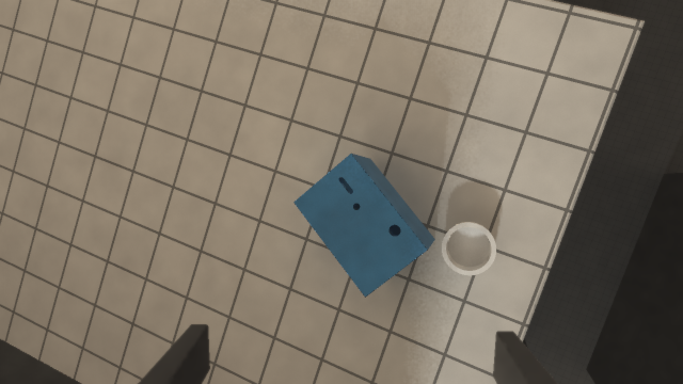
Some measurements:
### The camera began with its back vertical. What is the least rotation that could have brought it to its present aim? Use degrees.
75

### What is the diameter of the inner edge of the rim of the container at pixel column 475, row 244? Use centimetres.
3.8

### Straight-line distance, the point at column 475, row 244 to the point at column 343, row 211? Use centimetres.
13.0

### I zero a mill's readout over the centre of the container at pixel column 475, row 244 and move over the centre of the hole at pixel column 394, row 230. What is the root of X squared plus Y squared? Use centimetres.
5.9

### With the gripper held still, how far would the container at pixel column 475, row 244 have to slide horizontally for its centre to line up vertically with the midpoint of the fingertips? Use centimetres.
3.0

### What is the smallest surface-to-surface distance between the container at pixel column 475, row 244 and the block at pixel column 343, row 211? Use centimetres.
0.7

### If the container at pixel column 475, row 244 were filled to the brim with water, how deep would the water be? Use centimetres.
1.7

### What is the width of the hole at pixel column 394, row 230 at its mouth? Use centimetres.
0.9

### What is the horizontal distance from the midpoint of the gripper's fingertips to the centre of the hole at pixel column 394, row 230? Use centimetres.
2.9

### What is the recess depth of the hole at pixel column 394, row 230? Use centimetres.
1.4

